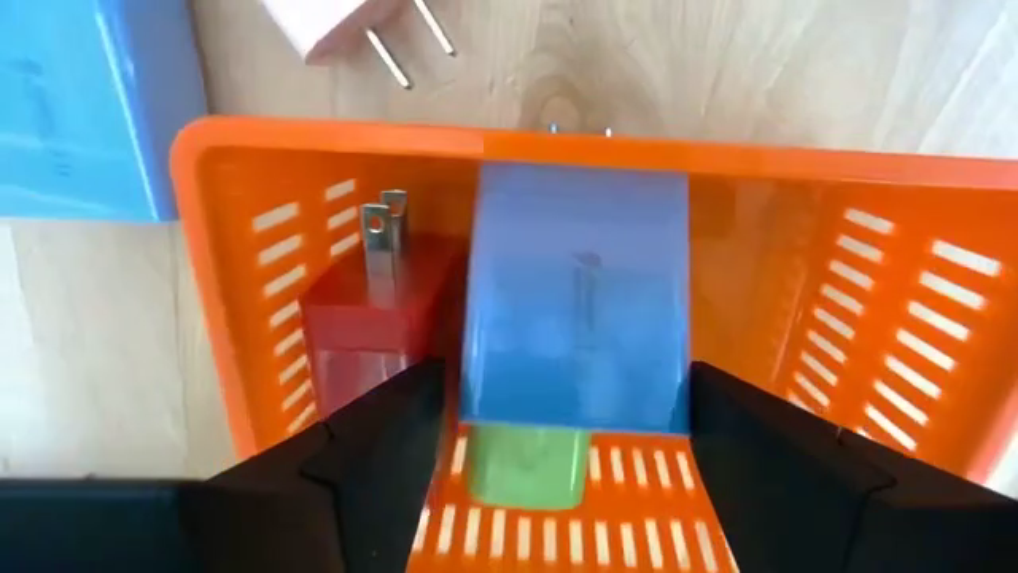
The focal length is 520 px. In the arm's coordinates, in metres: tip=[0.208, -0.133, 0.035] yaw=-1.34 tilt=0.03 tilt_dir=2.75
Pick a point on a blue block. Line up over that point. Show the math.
Blue block: at (578, 288)
Spot straight below the gripper: (561, 381)
Offset right in the image ≈ 0.003 m
Offset up in the image ≈ 0.024 m
Image right, in the arm's axes = (cos(yaw), sin(yaw)) = (cos(-1.34), sin(-1.34)) = (0.229, -0.973)
Image up, in the arm's axes = (-sin(yaw), cos(yaw)) = (0.973, 0.229)
Move = offset right · image right + offset up · image up = 0.003 · (0.229, -0.973) + 0.024 · (0.973, 0.229) = (0.024, 0.003) m
Goal = tip + move = (0.208, -0.133) + (0.024, 0.003) = (0.232, -0.130) m
Distance to move = √(0.024² + 0.003²) = 0.024 m
Lined up to begin with (within 0.02 m)? 0.024 ≥ 0.02, so no
